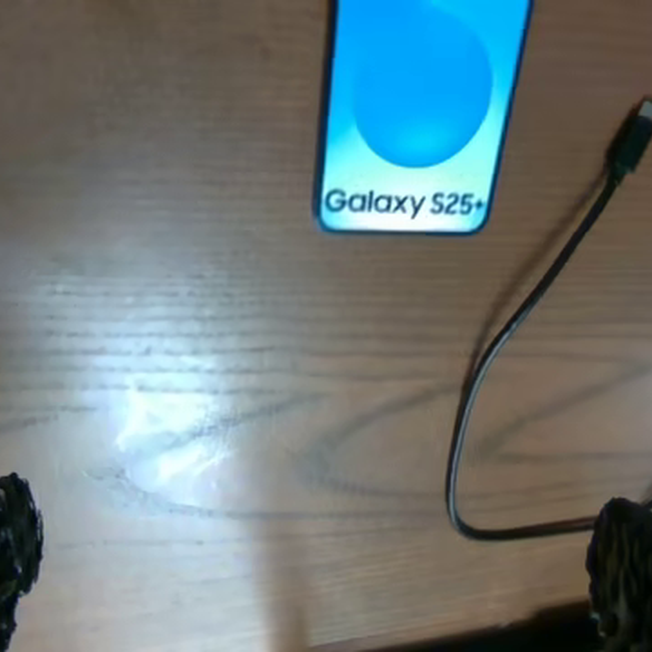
**Question:** What side-to-side motion aligns the claw with the phone at x=412, y=118 in centimetres? A rough figure will do. Reply in plain English.
**Answer:** Close to 4cm right.

**Question:** Estimate how much forward motion is left before the fingertips come level with the phone at x=412, y=118. Measure in centimetres. A rough figure will do. Reply in plain English.
**Answer:** Close to 16cm.

